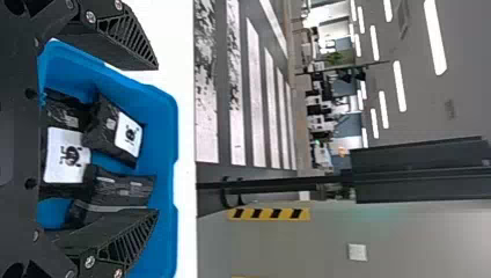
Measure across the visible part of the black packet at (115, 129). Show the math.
True size ≈ 6.9 cm
Endpoints: (106, 153), (123, 112)
Apparent size = √((123 − 106)² + (153 − 112)²) = 44 px
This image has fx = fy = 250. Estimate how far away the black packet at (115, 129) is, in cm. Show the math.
Depth = focal length × true size ÷ apparent size = 250 × 6.9 ÷ 44 = 39.2 cm
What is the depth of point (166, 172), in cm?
44.8
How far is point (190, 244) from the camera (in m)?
0.599
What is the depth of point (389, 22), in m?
5.130
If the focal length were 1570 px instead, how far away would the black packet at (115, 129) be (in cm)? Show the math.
Depth = focal length × true size ÷ apparent size = 1570 × 6.9 ÷ 44 = 246.2 cm
